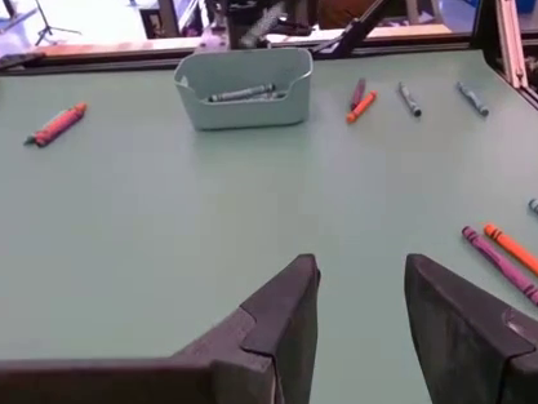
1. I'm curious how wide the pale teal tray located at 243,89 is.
About 14.4 cm.
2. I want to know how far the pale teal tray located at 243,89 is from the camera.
About 52.8 cm.
